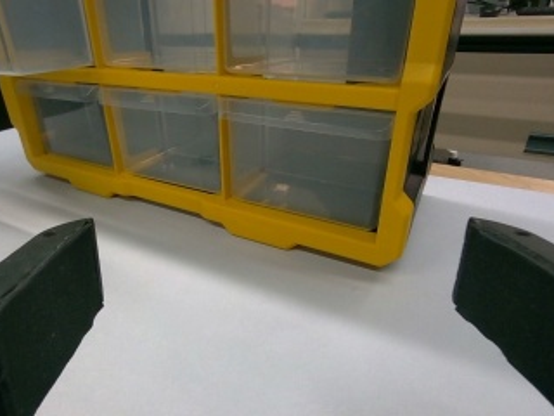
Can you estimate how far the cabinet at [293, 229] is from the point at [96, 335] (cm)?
14.3 cm
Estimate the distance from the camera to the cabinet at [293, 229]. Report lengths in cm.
26.9 cm
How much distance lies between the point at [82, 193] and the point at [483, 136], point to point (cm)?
135.2 cm
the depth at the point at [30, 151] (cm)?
37.8 cm
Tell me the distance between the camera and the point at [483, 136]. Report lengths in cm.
134.5 cm
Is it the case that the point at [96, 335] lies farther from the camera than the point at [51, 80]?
No
